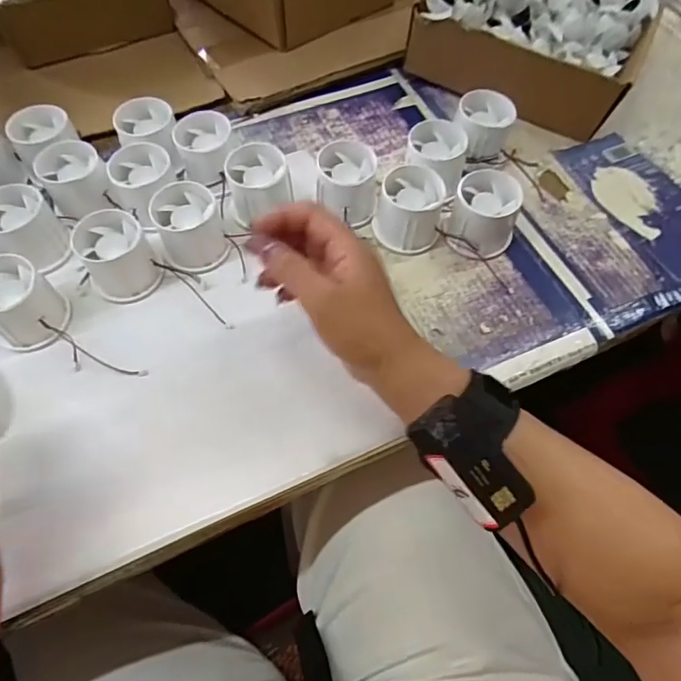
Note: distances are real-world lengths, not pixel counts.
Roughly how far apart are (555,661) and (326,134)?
0.51 metres

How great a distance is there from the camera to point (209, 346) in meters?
0.39

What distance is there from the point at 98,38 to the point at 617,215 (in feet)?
1.91

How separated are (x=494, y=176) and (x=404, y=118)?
14.8 centimetres

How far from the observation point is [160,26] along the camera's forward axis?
0.59 metres

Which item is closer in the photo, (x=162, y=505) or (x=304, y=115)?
(x=162, y=505)

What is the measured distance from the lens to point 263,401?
38.0cm

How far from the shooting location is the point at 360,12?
61.5cm

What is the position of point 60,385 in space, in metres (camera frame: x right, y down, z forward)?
(-0.204, 0.033, 0.369)

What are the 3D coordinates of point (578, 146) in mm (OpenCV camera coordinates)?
(241, -197, 513)

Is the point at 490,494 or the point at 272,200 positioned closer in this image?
the point at 490,494

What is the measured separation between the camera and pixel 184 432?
370 mm

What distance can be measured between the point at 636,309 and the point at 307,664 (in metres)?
0.39

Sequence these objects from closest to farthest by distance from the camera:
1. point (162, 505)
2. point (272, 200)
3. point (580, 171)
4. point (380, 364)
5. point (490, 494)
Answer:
point (490, 494) → point (380, 364) → point (162, 505) → point (272, 200) → point (580, 171)

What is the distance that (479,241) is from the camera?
0.42m

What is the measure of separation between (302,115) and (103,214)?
0.23 meters

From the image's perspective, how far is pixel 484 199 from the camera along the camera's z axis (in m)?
0.41

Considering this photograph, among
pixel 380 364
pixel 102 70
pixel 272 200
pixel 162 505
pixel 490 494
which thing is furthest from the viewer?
pixel 102 70

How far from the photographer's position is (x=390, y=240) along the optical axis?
43.0 centimetres

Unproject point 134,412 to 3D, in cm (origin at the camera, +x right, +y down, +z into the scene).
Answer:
(-15.0, 5.2, 37.0)

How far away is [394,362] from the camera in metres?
0.29

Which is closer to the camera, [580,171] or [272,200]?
[272,200]

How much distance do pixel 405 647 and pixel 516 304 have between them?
0.939 ft
